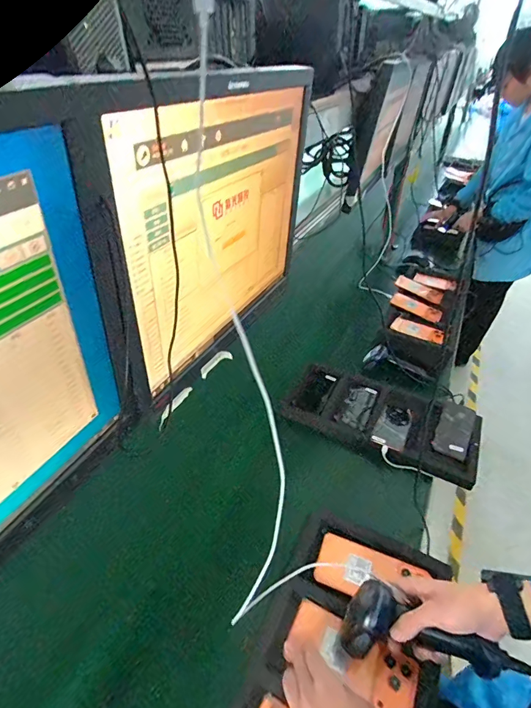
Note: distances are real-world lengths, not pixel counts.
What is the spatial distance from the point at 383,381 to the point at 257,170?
2.469 feet

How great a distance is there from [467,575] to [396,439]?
91.7cm

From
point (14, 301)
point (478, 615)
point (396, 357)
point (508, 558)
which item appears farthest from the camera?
point (508, 558)

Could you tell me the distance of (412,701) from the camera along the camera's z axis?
1.524 feet

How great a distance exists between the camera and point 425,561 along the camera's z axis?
1.952ft

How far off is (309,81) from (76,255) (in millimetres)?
397

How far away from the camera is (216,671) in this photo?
0.47 m

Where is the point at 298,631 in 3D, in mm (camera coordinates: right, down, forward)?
(44, 374, 517)

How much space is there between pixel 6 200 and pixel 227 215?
25.8 cm

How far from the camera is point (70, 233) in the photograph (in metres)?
0.26

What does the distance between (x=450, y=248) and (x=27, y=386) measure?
2.01 metres

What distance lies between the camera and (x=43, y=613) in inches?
17.42

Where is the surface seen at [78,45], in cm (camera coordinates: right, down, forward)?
(-18.0, -29.7, 36.9)

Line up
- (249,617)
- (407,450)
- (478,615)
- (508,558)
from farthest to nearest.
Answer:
(508,558) → (407,450) → (249,617) → (478,615)

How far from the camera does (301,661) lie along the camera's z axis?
468 millimetres

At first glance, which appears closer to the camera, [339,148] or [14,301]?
[14,301]

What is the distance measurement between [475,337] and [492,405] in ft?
1.26

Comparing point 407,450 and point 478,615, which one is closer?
point 478,615

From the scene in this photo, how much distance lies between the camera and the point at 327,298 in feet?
4.08

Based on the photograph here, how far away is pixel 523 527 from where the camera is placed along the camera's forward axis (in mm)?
1499

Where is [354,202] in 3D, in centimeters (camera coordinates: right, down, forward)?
(23.2, -39.6, 100.0)

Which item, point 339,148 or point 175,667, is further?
point 339,148

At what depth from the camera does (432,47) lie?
120.7 cm
